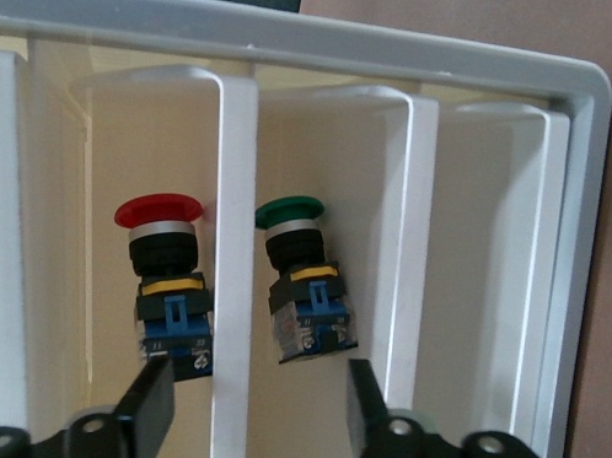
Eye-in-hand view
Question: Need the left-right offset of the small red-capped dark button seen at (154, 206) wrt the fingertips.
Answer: Left: 0.047 meters

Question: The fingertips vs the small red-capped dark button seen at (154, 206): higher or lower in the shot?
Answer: Lower

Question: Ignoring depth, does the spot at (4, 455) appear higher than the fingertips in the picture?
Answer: No

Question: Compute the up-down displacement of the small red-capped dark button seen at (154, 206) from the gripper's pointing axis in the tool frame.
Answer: Up: 0.063 meters

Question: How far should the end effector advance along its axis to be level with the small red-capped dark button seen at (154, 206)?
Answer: 0.045 meters

